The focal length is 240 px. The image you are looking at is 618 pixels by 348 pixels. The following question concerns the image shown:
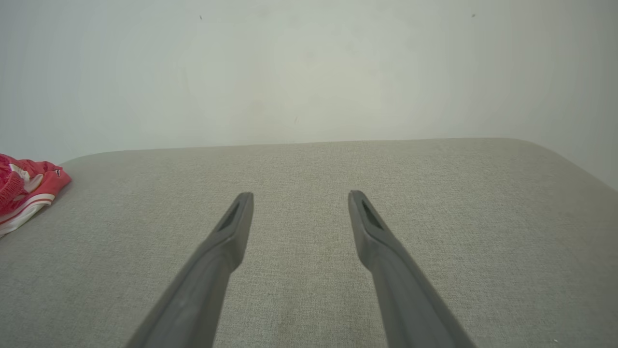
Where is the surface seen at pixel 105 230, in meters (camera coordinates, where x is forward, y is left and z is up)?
(0.285, 0.255, -0.048)

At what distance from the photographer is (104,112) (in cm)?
67.4

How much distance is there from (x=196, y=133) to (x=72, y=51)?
0.38 metres

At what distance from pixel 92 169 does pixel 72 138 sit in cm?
47.4

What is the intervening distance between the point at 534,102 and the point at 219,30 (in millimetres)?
741

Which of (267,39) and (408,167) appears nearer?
(408,167)

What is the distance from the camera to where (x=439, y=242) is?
23.1 cm

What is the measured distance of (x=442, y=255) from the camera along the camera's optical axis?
21.9 cm

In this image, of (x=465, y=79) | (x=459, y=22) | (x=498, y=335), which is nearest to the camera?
(x=498, y=335)

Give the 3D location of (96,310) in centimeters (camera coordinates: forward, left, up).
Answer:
(20.9, 19.8, -11.0)

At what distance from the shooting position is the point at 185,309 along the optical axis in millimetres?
59

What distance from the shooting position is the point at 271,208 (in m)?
0.29

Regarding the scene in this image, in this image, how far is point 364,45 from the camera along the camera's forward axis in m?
0.51

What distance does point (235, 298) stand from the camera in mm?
206

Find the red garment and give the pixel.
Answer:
(24, 190)

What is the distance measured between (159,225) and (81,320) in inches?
4.48

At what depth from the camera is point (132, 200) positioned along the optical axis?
0.33 m

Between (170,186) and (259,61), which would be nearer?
(170,186)
